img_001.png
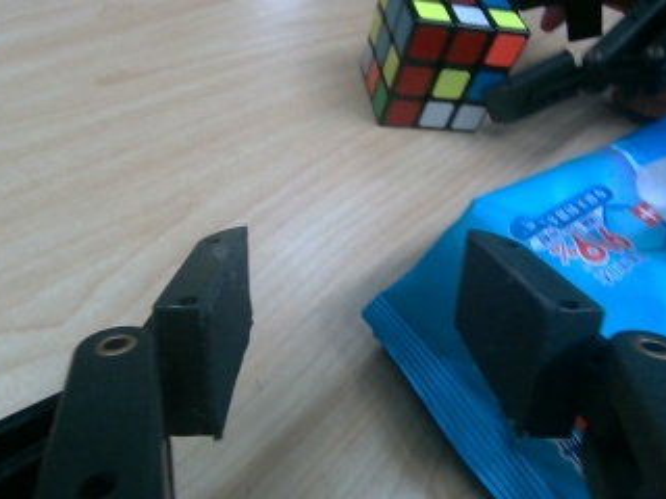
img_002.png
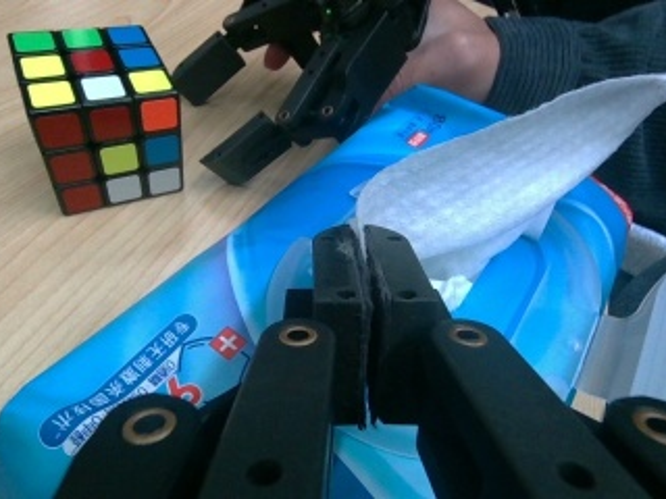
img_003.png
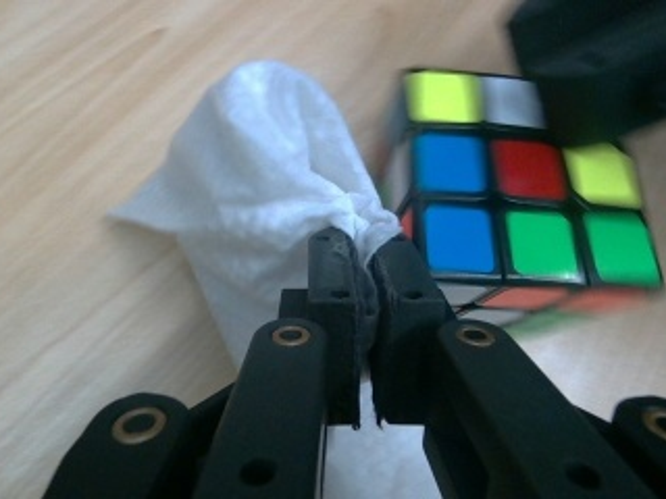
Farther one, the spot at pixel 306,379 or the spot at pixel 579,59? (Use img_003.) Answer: Farther: the spot at pixel 579,59
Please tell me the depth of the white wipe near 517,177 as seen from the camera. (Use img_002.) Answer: It's 4.4 inches away.
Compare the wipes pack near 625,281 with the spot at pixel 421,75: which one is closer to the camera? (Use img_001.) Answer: Going with the wipes pack near 625,281.
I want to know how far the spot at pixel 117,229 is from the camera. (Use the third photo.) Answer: 5.7 inches, roughly.
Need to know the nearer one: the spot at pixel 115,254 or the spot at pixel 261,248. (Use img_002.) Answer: Pretty sure it's the spot at pixel 261,248.
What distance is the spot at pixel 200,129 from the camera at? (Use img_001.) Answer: I'd estimate 8.1 inches.
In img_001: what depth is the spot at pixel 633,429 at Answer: Maybe 2.3 inches.
